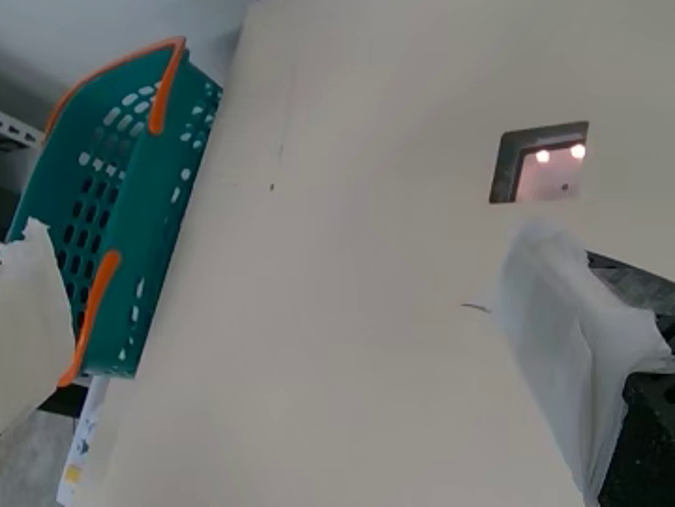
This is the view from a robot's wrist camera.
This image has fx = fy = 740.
The depth of point x=83, y=209 is 91.1 cm.
The segment joining point x=344, y=0 and point x=387, y=119 has a length of 15.8 cm.
The camera depth at point x=312, y=489 is 50.1 cm.
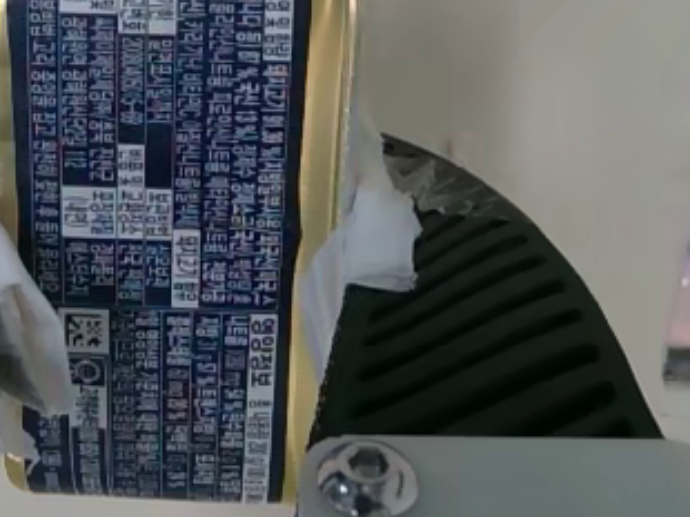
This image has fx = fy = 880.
The depth of the can at pixel x=170, y=192 is 10.3 cm.
The segment joining point x=225, y=94 and point x=283, y=411 has a length of 4.2 cm.
The camera depth at point x=148, y=132 is 10.0 cm.
